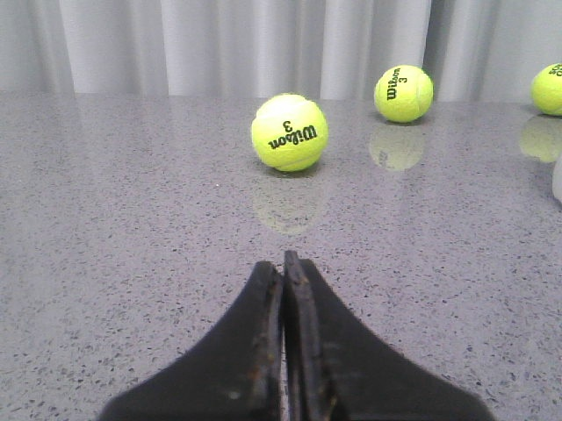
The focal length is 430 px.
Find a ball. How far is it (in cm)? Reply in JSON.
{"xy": [290, 126], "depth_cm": 35.6}
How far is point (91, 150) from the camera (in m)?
0.440
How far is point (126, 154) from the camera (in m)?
0.430
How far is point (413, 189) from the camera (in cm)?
36.0
